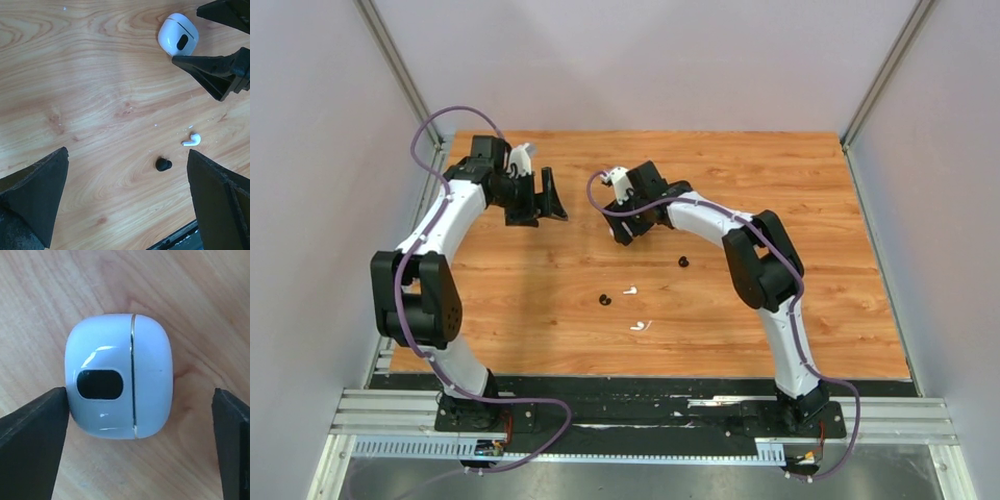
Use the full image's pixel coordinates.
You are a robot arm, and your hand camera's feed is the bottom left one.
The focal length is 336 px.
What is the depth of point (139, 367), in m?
0.130
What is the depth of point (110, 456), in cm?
16.5
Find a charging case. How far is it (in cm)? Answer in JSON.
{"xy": [119, 377], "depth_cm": 13.1}
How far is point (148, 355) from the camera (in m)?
0.130
